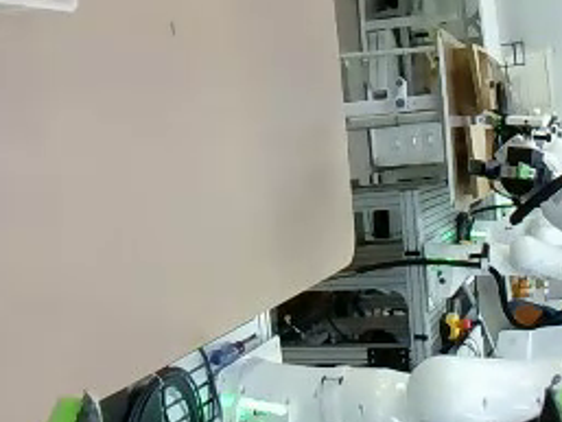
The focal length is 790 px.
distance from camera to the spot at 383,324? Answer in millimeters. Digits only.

3213

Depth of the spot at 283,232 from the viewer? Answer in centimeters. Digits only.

108.8

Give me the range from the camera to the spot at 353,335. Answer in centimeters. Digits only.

328.2

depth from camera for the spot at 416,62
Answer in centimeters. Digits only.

469.3

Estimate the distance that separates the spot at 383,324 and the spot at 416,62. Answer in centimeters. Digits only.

205.3

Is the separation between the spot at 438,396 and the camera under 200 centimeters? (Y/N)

Y.

